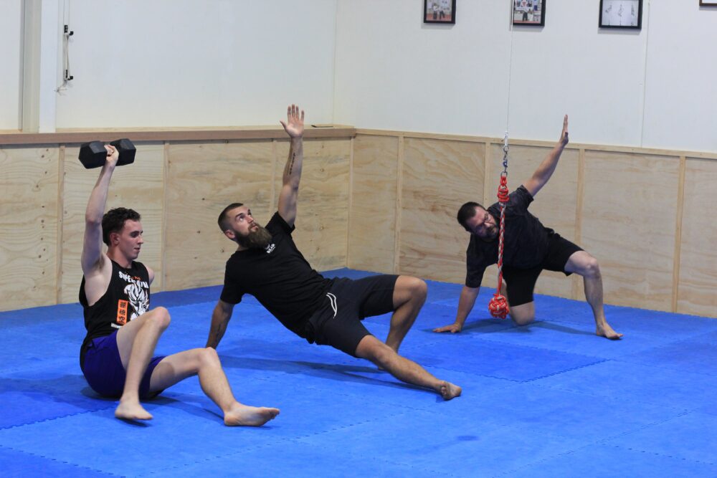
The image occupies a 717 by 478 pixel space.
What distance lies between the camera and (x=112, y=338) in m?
4.98

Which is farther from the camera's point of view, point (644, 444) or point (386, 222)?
point (386, 222)

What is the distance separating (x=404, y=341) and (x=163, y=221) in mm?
2349

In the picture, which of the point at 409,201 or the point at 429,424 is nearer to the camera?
the point at 429,424

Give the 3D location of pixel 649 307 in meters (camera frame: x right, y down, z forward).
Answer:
(2.16, 0.51, 8.18)

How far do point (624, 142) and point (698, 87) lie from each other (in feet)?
2.22

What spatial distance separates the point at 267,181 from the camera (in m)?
8.91

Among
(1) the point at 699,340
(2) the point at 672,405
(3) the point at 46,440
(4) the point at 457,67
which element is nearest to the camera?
(3) the point at 46,440

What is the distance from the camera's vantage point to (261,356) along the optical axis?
632cm

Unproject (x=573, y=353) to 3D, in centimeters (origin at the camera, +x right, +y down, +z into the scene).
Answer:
(129, 69, 663)

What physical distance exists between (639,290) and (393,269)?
223cm

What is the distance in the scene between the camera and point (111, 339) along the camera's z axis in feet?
16.4

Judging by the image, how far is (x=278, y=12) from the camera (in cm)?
920

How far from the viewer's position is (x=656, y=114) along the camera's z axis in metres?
8.10

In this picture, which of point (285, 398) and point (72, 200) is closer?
point (285, 398)

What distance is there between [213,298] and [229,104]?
1718 mm

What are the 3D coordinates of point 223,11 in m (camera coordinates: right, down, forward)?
(-1.07, -1.81, 8.75)

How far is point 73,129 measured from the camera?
778 centimetres

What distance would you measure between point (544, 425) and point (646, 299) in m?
3.38

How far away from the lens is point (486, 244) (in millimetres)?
7105

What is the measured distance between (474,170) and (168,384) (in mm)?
4446

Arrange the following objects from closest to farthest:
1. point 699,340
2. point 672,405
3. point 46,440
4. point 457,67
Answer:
1. point 46,440
2. point 672,405
3. point 699,340
4. point 457,67

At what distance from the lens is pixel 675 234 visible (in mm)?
8008
